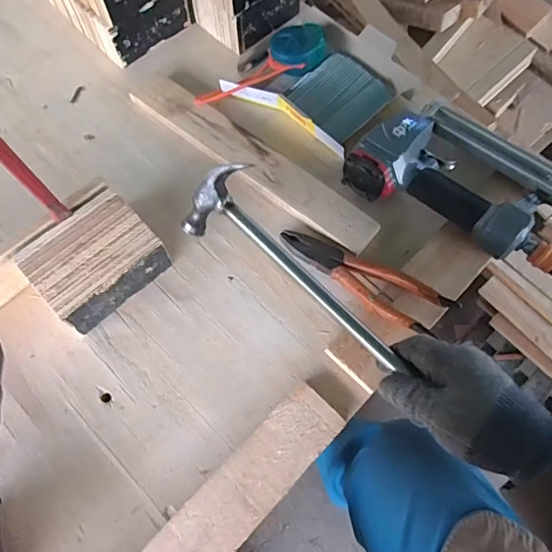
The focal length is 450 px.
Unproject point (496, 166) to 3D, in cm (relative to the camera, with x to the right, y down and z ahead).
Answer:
(24.8, -12.3, 51.0)

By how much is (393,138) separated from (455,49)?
0.621 m

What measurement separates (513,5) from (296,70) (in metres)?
0.745

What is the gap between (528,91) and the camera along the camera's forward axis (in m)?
1.130

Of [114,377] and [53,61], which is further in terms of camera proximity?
[53,61]

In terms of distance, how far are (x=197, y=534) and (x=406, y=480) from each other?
250mm

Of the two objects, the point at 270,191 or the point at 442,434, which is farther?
the point at 270,191

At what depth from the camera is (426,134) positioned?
51.7 centimetres

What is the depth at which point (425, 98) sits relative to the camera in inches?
22.54

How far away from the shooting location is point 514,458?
315 millimetres

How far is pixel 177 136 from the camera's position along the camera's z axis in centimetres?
55.5

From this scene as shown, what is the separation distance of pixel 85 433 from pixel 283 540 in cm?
62.3

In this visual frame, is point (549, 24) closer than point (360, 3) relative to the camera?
No

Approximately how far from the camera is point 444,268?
0.479 metres

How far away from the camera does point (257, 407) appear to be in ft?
1.449

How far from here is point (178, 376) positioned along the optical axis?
17.79 inches

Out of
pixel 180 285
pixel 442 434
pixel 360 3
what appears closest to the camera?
pixel 442 434

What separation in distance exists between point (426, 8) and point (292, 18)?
413 millimetres

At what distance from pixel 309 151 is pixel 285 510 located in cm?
71.6

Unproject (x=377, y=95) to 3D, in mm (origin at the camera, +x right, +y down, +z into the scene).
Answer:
(129, -228, 576)

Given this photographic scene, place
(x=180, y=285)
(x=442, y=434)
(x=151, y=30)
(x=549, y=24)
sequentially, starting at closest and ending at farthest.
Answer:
(x=442, y=434)
(x=180, y=285)
(x=151, y=30)
(x=549, y=24)

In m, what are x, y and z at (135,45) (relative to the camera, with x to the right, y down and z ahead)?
(-0.185, -0.304, 0.599)

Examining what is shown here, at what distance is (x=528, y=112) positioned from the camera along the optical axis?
110.4cm
